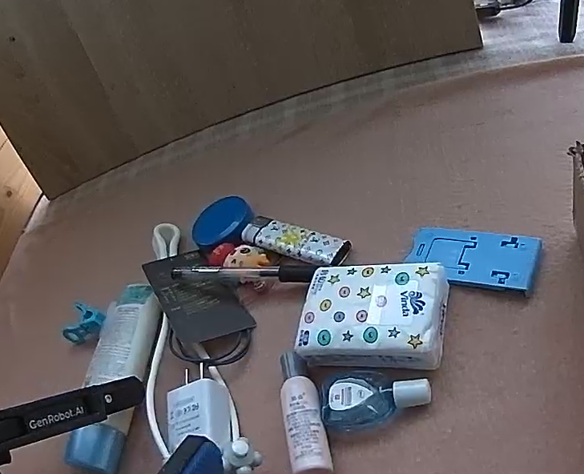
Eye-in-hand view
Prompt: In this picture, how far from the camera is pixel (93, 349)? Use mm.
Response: About 381 mm

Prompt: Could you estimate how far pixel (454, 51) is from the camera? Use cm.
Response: About 41.2 cm

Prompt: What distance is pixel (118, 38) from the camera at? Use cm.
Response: About 46.0 cm

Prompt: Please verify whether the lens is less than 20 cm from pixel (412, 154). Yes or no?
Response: No

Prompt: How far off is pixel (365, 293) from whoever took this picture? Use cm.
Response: About 24.5 cm

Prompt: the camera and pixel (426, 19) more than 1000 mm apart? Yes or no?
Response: No

